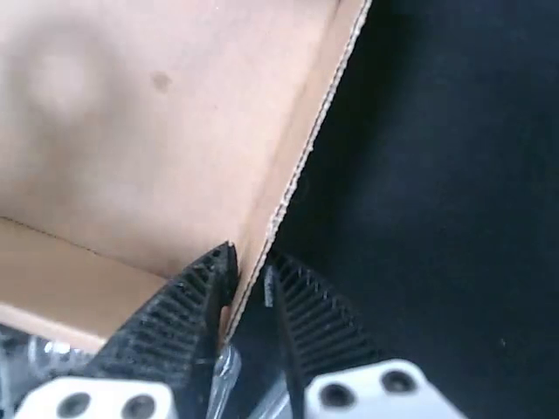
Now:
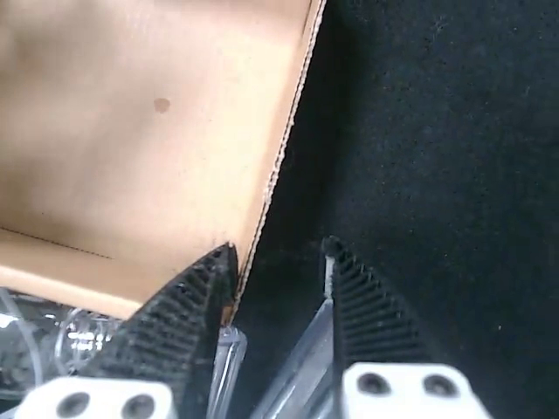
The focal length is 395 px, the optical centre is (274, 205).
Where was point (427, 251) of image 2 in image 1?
[445, 263]
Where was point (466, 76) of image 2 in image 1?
[513, 62]
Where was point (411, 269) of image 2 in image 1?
[426, 281]
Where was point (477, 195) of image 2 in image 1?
[508, 203]
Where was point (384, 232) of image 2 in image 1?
[399, 239]
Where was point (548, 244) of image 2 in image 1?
out of view
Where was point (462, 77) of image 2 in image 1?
[508, 63]
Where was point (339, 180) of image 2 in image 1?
[353, 177]
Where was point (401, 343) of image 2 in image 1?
on the gripper
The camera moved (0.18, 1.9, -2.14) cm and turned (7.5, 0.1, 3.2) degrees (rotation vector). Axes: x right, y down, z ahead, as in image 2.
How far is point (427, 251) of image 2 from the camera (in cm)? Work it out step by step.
Match in image 1: (445, 263)
Lens distortion: small
With the camera's turn undone = (445, 263) rotated by (-7.5, -0.1, -3.2) degrees = (453, 307)
Parallax in y = 307 − 251 = 56 px
Pixels from centre = 307 − 205 = 102 px
Depth = (focal length × move down − pixels from centre × move ahead) ÷ parallax = (395 × 1.9 − 102 × (-2.14)) ÷ 56 = (750.5 − (-218.28)) ÷ 56 = 968.78 ÷ 56 = 17.3 cm
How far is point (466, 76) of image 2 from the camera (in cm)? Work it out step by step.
Match in image 1: (513, 62)
Lens distortion: small
With the camera's turn undone = (513, 62) rotated by (-7.5, -0.1, -3.2) degrees = (496, 106)
Parallax in x = 496 − 466 = 30 px
Pixels from centre = 496 − 274 = 222 px
Depth = (focal length × move right − pixels from centre × move ahead) ÷ parallax = (395 × 0.18 − 222 × (-2.14)) ÷ 30 = (71.1 − (-475.08)) ÷ 30 = 546.18 ÷ 30 = 18.2 cm
